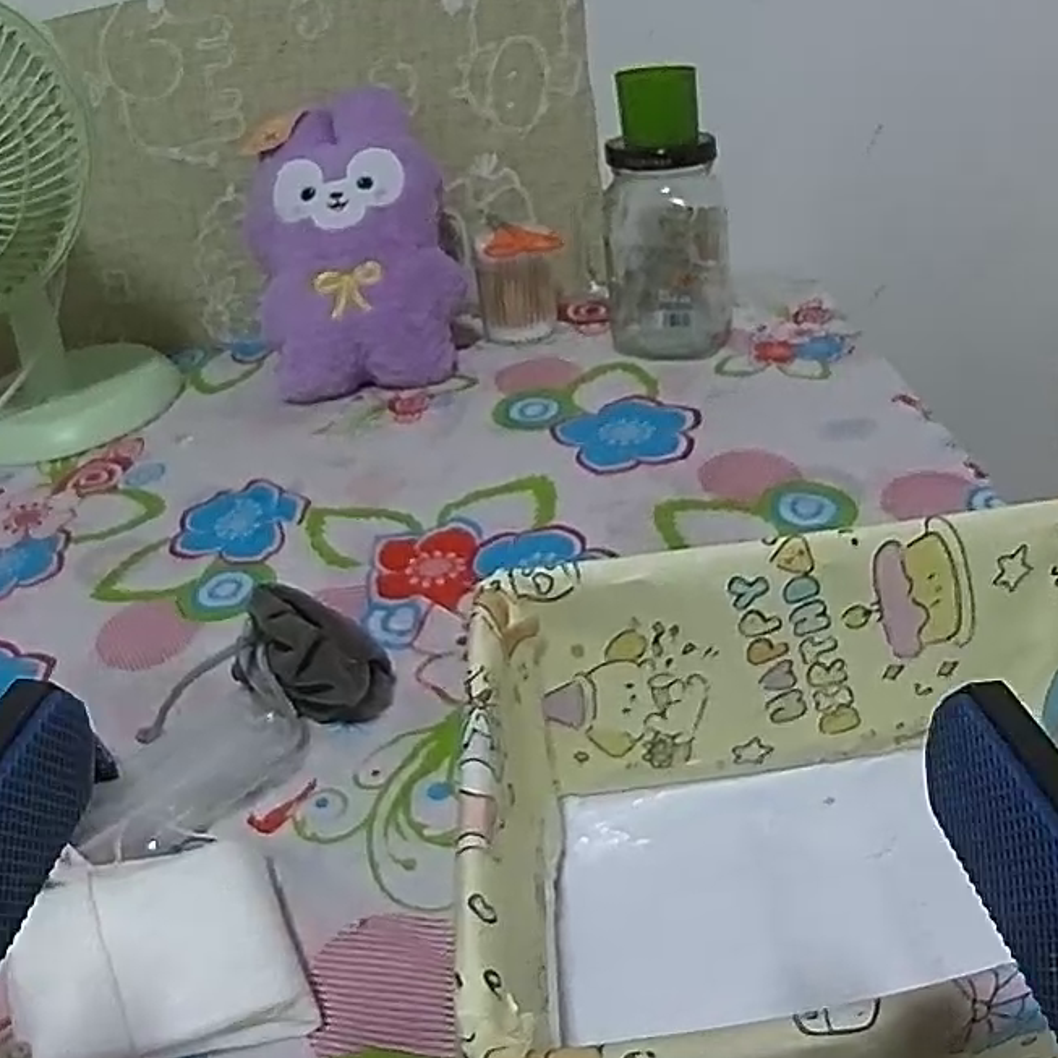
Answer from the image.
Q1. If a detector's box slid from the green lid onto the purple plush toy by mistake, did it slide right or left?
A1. left

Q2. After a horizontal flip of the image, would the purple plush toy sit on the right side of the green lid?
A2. yes

